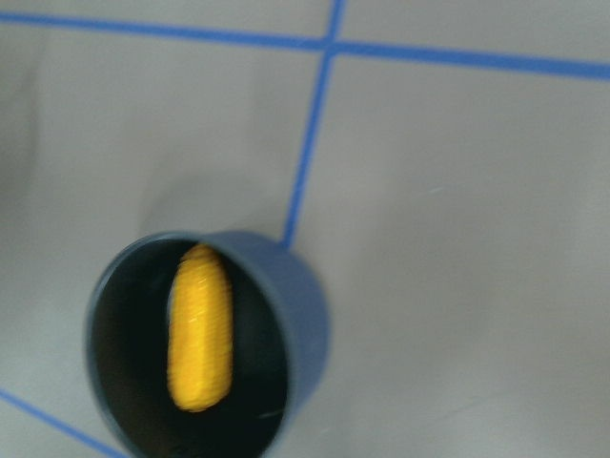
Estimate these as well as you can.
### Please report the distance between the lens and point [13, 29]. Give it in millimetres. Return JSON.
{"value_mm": 454}

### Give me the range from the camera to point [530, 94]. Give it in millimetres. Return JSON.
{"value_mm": 286}

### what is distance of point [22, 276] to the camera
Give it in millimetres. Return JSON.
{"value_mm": 472}

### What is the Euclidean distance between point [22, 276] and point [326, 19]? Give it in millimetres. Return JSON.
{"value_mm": 407}

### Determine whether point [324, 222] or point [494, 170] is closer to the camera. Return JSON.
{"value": "point [494, 170]"}

